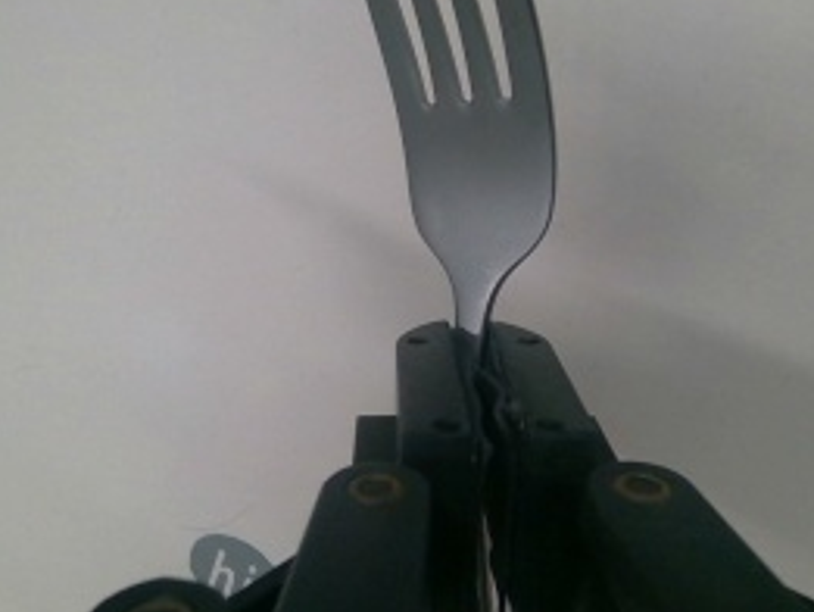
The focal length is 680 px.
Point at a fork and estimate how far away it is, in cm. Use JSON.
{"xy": [478, 138], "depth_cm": 9.7}
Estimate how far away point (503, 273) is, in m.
0.10
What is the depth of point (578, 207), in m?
0.14
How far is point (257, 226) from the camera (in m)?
0.16
